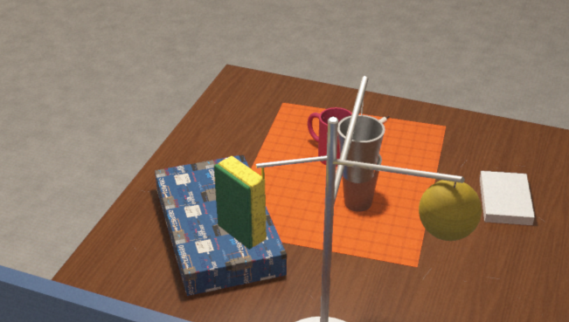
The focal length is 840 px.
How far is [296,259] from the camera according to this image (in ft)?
4.720

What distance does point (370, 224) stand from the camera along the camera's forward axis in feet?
4.951

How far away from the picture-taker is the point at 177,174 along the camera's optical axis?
154.3cm

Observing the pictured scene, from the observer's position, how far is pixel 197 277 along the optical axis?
1351 mm

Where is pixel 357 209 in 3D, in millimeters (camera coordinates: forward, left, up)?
(1534, -132, -89)

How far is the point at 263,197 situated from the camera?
104.3cm

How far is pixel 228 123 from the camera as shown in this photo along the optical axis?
1.761 metres

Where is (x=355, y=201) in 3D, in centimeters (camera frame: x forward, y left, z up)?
(152.0, -12.7, -7.2)

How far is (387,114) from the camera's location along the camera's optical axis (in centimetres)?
178.6

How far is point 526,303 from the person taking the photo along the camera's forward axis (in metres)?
1.361

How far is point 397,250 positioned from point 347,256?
88 millimetres

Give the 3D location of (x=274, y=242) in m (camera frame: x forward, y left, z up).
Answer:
(1.400, 0.016, -0.135)

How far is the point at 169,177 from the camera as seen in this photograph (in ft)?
5.043

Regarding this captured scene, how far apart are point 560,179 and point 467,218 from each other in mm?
800
